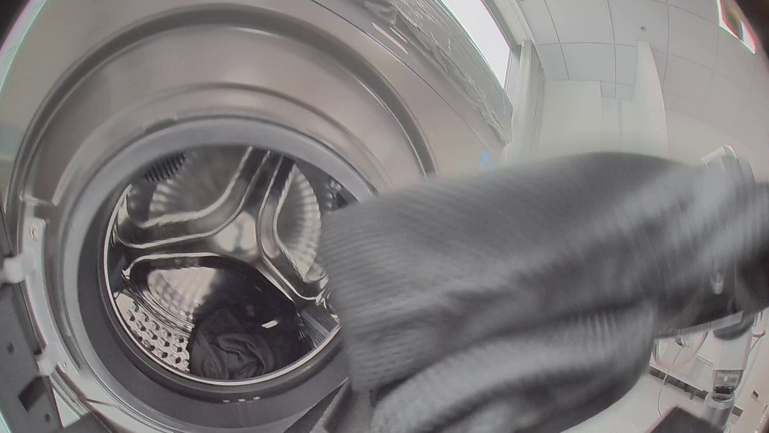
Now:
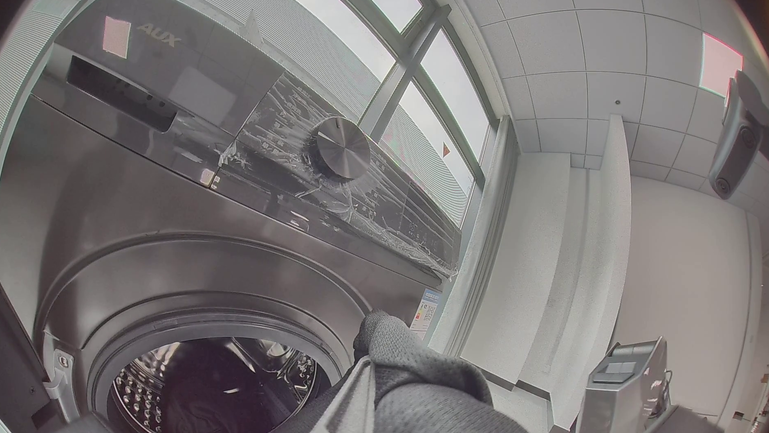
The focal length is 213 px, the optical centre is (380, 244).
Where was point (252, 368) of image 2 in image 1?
[289, 297]
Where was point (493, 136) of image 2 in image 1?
[516, 63]
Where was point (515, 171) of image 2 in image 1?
[543, 100]
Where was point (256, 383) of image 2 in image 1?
[293, 312]
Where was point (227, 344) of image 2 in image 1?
[258, 266]
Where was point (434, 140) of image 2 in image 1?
hidden
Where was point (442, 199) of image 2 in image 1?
hidden
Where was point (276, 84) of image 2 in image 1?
out of view
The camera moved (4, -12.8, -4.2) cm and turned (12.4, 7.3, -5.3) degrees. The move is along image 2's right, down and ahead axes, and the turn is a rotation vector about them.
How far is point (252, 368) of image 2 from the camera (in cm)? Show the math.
Same point in image 1: (289, 297)
Lens distortion: too large to triangulate
Estimated depth ≈ 44.8 cm
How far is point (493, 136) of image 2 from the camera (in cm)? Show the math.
Same point in image 1: (516, 63)
Lens distortion: too large to triangulate
Estimated depth ≈ 215.9 cm
